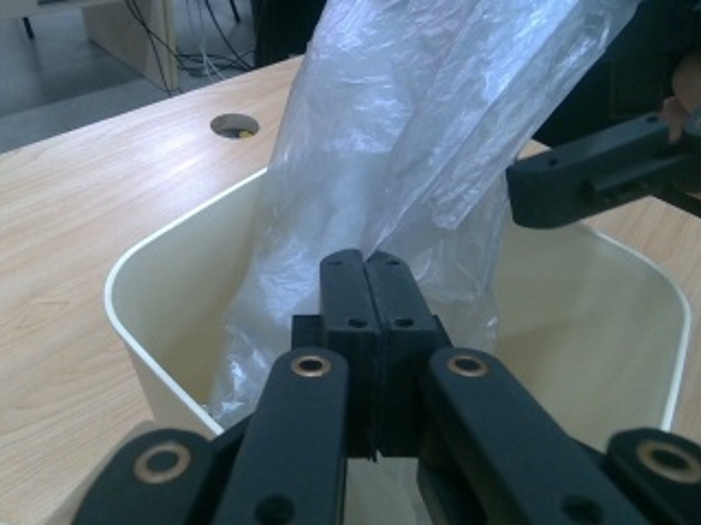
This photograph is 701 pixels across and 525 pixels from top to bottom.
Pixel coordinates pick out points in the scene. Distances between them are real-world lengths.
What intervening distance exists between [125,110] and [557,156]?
1.61m

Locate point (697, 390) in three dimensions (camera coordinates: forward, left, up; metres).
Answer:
(0.341, -0.234, -0.087)

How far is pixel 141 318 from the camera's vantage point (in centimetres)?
15.8

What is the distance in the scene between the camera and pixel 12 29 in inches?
68.55

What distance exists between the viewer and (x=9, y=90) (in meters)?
1.46

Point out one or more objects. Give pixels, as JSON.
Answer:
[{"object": "bag", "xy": [393, 132]}]

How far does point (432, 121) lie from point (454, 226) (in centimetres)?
2.7

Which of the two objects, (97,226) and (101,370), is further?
(97,226)

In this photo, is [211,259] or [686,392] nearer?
[211,259]

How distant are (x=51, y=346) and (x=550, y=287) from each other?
0.28 meters

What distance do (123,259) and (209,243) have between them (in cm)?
3.9

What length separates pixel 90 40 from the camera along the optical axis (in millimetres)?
1787

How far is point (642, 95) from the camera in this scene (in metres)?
0.19

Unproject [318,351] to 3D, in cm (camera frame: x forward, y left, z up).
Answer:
(7.4, 0.5, -1.4)

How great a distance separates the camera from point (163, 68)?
1.52 m

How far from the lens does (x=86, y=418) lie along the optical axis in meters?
0.25

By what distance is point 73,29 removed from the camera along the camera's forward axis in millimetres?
1821

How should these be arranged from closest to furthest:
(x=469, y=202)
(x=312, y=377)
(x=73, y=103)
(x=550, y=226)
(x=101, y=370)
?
1. (x=312, y=377)
2. (x=469, y=202)
3. (x=550, y=226)
4. (x=101, y=370)
5. (x=73, y=103)
